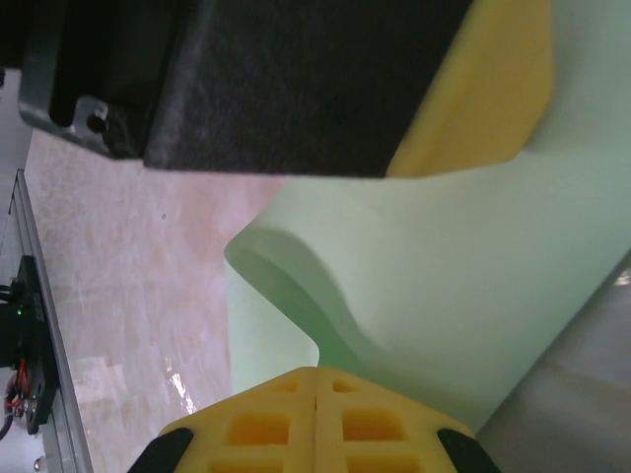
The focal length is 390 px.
How far back from the lens is the paper at 474,257? Reply in plain English.
The paper at 474,257 lies at roughly 9.2 cm from the camera.
closer to camera: the spot at 465,70 or the spot at 503,280? Reply in plain English.
Comparing the spot at 465,70 and the spot at 503,280, the smaller distance from the camera belongs to the spot at 465,70.
Which is the closer of the two, the spot at 429,389 or the spot at 146,303? Reply in plain English.
Of the spot at 429,389 and the spot at 146,303, the camera is closer to the spot at 429,389.
camera to the spot at 581,328 distance pls
Reply in plain English.
The depth of the spot at 581,328 is 7.6 cm.
Estimate the distance from the camera to the spot at 427,310. Reply in plain English.
From where the picture was taken, the spot at 427,310 is about 9.9 cm away.
